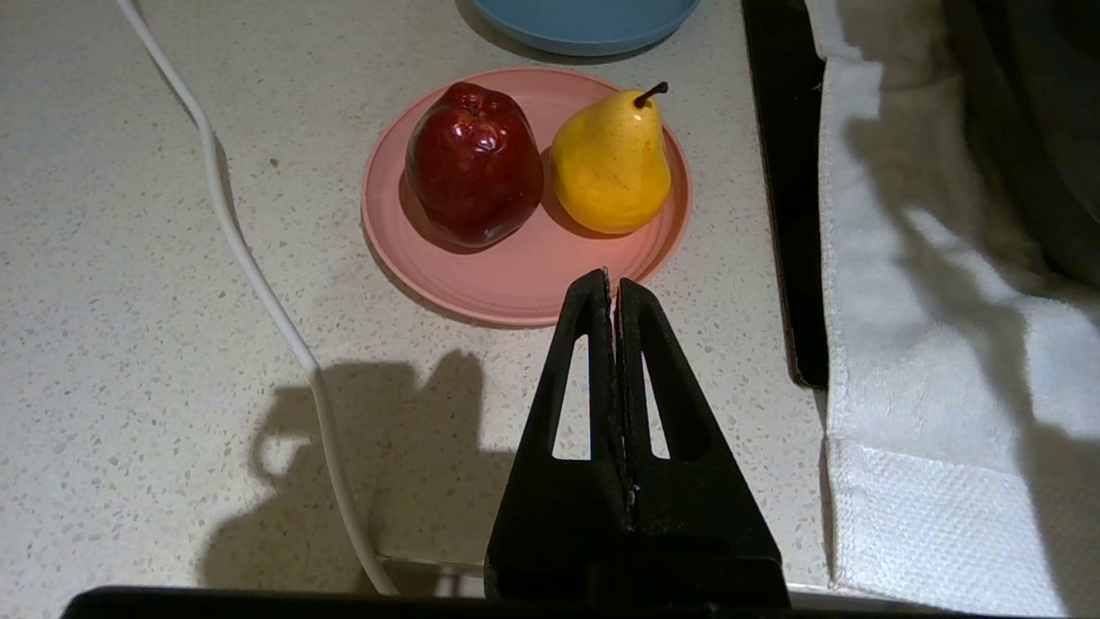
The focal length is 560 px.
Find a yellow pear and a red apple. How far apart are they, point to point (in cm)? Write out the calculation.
Yellow pear: at (608, 162), depth ≈ 29.2 cm
Red apple: at (471, 156), depth ≈ 27.2 cm
Difference across the image ≈ 6.9 cm
Depth difference = 29.2 − 27.2 = 2.0 cm
Distance = √(difference across the image² + depth difference²) = √(6.9² + 2.0²) = 7.2 cm
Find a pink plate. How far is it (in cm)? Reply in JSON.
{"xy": [502, 284], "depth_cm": 32.4}
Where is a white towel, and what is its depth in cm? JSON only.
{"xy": [964, 424], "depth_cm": 29.2}
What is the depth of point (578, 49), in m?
0.41
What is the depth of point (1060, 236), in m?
0.31
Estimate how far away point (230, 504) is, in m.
0.27
